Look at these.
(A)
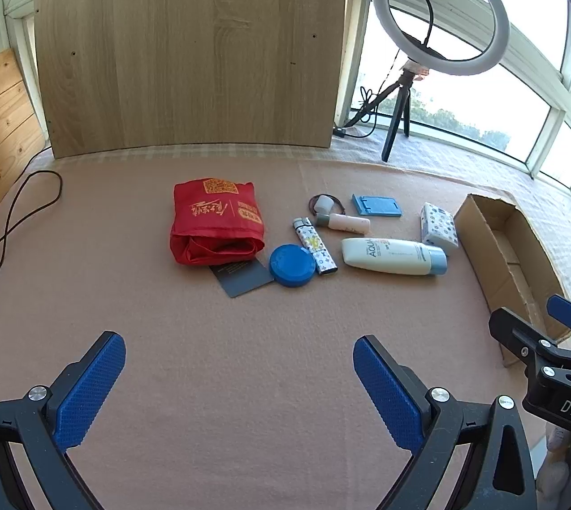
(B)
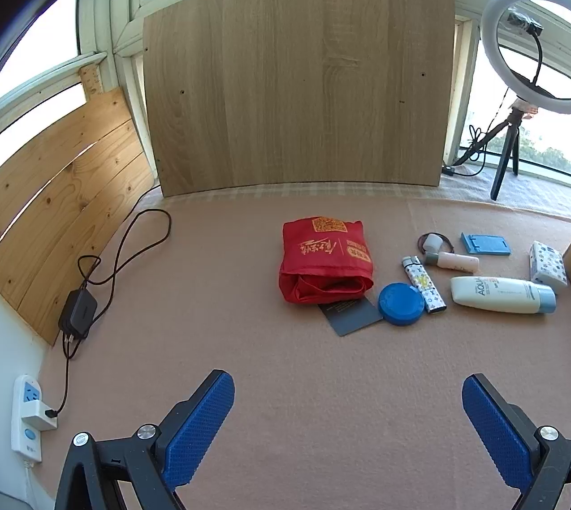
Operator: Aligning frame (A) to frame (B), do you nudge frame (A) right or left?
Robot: Right.
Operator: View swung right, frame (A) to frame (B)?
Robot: No.
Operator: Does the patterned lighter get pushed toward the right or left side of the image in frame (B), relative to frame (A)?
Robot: Right.
